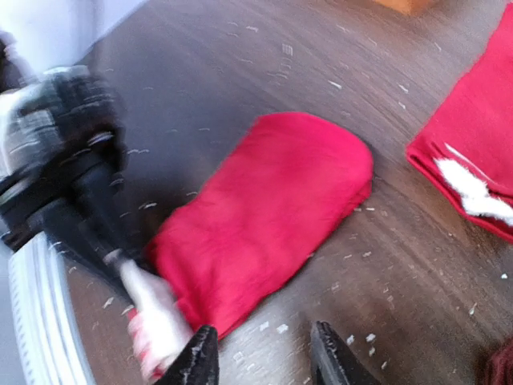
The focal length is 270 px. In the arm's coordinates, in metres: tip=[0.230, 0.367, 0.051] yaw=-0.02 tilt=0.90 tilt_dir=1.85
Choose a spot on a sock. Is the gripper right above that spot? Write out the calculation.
Sock: at (298, 174)
Spot straight below the gripper: (292, 328)
Error right in the image ≈ 0.011 m
Error up in the image ≈ 0.080 m
Image right, in the arm's axes = (cos(yaw), sin(yaw)) = (cos(-0.02), sin(-0.02)) = (1.000, -0.020)
Image up, in the arm's axes = (-sin(yaw), cos(yaw)) = (0.020, 1.000)
Move = error right * image right + error up * image up = 0.011 * (1.000, -0.020) + 0.080 * (0.020, 1.000) = (0.013, 0.080) m
New position = tip + move = (0.230, 0.367) + (0.013, 0.080) = (0.243, 0.447) m
Distance to move = sqrt(0.013^2 + 0.080^2) = 0.081 m
Lined up (within 0.02 m)? 0.081 >= 0.02, so no
